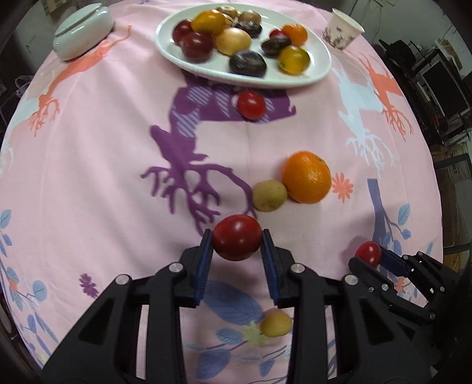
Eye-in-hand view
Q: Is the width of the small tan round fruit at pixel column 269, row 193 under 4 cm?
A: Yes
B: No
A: A
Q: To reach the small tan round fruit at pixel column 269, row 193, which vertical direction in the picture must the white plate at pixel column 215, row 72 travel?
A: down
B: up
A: A
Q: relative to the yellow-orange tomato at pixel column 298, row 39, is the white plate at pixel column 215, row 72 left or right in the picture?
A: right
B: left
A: B
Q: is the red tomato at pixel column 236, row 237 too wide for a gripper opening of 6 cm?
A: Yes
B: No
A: B
